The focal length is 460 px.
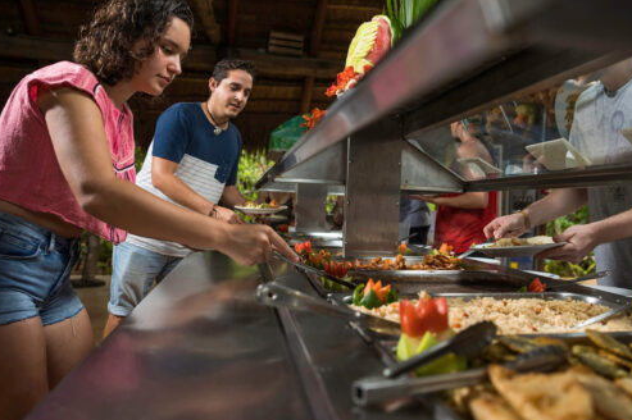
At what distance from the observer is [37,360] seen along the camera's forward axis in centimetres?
133

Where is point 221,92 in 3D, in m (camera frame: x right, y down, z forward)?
(-0.63, -0.78, 3.05)

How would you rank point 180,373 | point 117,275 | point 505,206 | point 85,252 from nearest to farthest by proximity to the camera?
point 180,373 → point 117,275 → point 505,206 → point 85,252

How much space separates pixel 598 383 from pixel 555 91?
1.10m

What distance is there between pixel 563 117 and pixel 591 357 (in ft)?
3.53

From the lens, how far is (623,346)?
77 centimetres

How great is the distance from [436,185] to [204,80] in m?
6.62

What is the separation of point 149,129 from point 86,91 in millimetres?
7998

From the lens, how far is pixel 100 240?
7271mm

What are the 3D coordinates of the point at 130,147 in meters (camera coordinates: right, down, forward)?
(-0.73, -0.24, 1.82)

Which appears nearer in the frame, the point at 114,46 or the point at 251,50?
the point at 114,46

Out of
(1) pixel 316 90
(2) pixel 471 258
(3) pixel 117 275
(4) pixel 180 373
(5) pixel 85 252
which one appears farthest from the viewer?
(1) pixel 316 90

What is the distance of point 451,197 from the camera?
9.97 ft

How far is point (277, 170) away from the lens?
231 centimetres

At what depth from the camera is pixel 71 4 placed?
22.9 ft

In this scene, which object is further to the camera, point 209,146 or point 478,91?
point 209,146

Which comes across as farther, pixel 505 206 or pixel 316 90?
pixel 316 90

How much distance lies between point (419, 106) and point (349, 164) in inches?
15.9

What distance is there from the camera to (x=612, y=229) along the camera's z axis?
1562 millimetres

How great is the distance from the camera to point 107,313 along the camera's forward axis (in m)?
5.11

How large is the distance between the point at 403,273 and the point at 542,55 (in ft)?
3.04

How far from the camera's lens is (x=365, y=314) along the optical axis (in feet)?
3.11

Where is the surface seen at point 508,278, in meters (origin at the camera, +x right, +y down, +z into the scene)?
(0.74, 0.26, 1.72)
